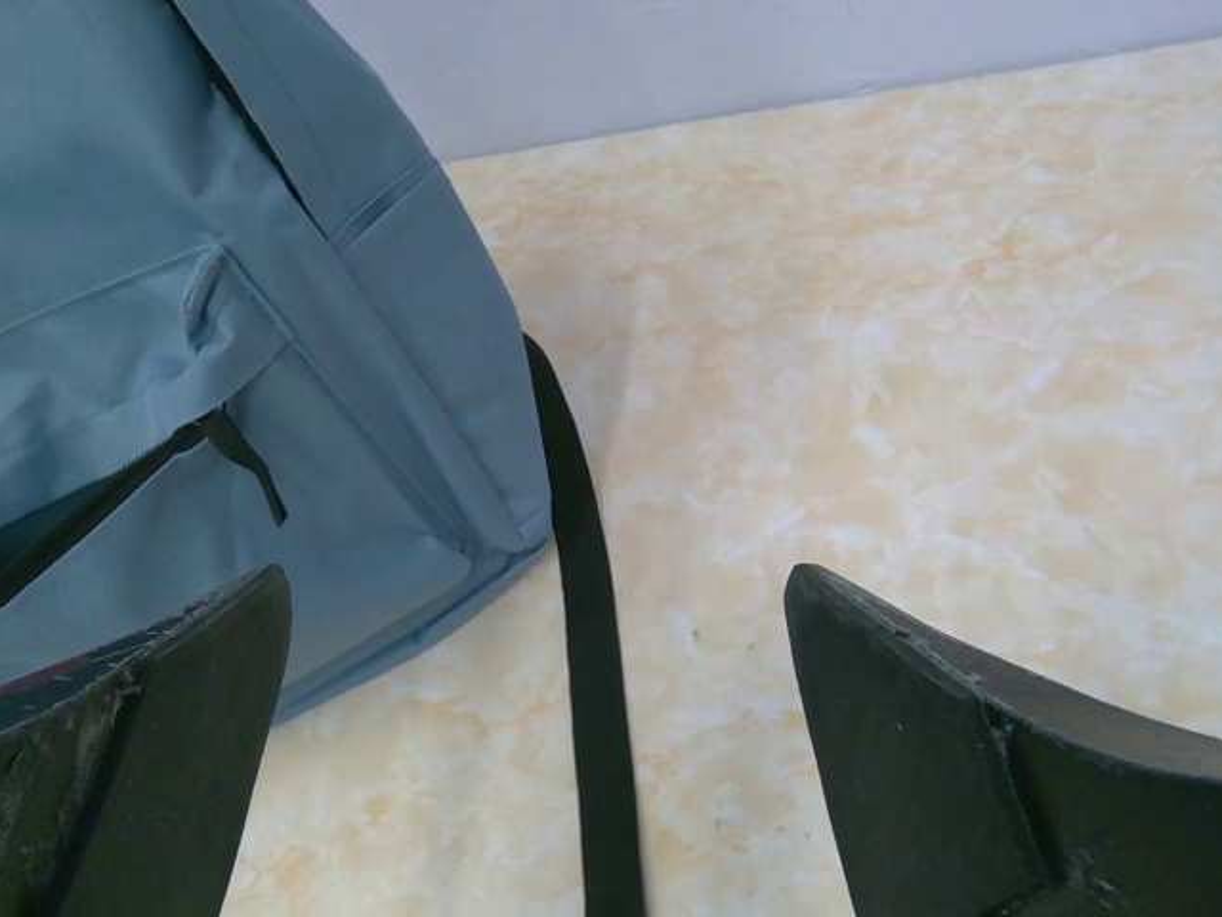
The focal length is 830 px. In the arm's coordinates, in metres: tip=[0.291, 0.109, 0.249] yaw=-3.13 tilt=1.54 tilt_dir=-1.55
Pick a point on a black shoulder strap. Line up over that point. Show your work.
Black shoulder strap: pixel (602, 740)
Spot straight below the gripper: (731, 872)
Offset right in the picture ≈ -0.050 m
Offset up in the picture ≈ 0.058 m
Picture right, in the arm's axes = (cos(yaw), sin(yaw)) = (cos(-3.13), sin(-3.13)) = (-1.000, -0.012)
Picture up, in the arm's axes = (-sin(yaw), cos(yaw)) = (0.012, -1.000)
Move = offset right × picture right + offset up × picture up = -0.050 × (-1.000, -0.012) + 0.058 × (0.012, -1.000) = (0.051, -0.057) m
Goal = tip + move = (0.291, 0.109) + (0.051, -0.057) = (0.342, 0.052) m
Distance to move = √(0.051² + (-0.057)²) = 0.076 m
Already lined up (within 0.02 m)? 0.076 ≥ 0.02, so no
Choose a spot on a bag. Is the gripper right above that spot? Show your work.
Bag: pixel (146, 371)
Spot straight below the gripper: (731, 872)
Offset right in the picture ≈ -0.174 m
Offset up in the picture ≈ 0.146 m
Picture right, in the arm's axes = (cos(yaw), sin(yaw)) = (cos(-3.13), sin(-3.13)) = (-1.000, -0.012)
Picture up, in the arm's axes = (-sin(yaw), cos(yaw)) = (0.012, -1.000)
Move = offset right × picture right + offset up × picture up = -0.174 × (-1.000, -0.012) + 0.146 × (0.012, -1.000) = (0.176, -0.144) m
Goal = tip + move = (0.291, 0.109) + (0.176, -0.144) = (0.467, -0.035) m
Distance to move = √(0.176² + (-0.144)²) = 0.227 m
Lined up (within 0.02 m)? 0.227 ≥ 0.02, so no
